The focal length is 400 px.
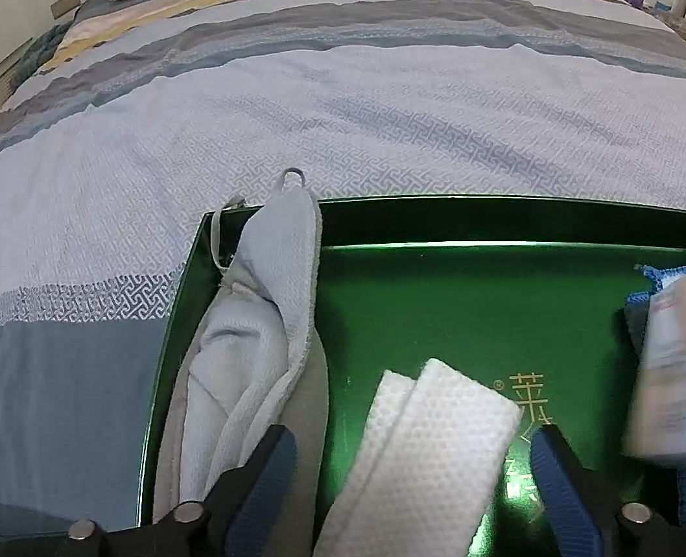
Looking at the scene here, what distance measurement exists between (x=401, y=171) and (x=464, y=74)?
176 mm

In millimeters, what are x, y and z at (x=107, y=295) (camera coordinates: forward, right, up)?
(212, -143, -6)

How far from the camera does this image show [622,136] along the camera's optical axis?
0.278 m

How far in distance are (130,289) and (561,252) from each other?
0.792ft

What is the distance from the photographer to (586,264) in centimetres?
18.5

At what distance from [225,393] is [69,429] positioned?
0.369ft

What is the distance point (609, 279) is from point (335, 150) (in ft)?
0.646

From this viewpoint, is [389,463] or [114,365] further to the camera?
[114,365]

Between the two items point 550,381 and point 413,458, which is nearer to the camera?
point 413,458

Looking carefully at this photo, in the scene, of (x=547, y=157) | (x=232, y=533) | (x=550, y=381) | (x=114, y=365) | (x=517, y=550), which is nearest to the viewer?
(x=232, y=533)

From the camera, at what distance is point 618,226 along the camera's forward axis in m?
0.181

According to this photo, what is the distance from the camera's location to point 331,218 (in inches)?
7.67

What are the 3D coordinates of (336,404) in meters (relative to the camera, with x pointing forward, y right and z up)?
(0.157, -0.004, -0.051)

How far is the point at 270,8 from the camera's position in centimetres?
55.8

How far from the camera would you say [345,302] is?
0.609 feet

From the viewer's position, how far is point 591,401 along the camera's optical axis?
0.144 metres

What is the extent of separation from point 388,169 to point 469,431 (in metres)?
0.186

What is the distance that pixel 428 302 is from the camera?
0.182 meters

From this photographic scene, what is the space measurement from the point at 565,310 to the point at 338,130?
209mm

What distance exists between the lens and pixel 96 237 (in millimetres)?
247

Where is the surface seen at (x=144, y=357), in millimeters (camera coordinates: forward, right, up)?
(186, -103, -37)

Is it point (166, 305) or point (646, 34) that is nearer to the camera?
point (166, 305)

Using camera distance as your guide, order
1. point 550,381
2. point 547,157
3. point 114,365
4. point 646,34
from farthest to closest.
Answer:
point 646,34
point 547,157
point 114,365
point 550,381
